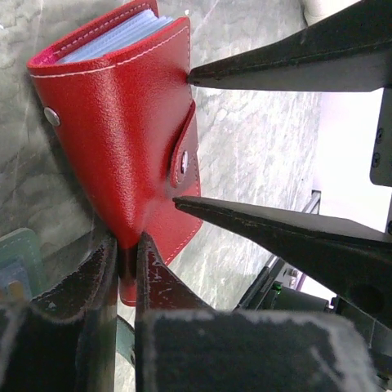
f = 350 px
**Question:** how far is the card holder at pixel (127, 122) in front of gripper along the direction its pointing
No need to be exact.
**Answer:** ~0.01 m.

